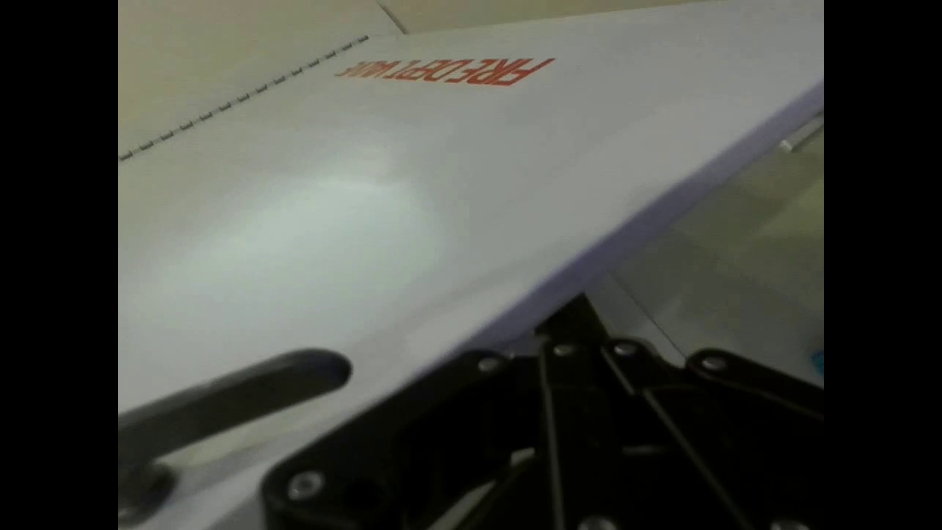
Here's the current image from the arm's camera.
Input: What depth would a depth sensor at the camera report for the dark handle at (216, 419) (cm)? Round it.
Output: 13
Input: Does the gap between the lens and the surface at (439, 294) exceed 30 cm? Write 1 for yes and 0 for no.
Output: 0
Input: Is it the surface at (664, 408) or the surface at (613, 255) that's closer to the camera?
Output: surface at (664, 408)
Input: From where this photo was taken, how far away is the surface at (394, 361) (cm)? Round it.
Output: 14
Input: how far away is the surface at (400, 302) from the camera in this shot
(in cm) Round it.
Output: 16
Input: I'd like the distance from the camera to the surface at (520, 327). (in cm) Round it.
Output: 14
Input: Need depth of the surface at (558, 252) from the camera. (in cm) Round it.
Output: 15
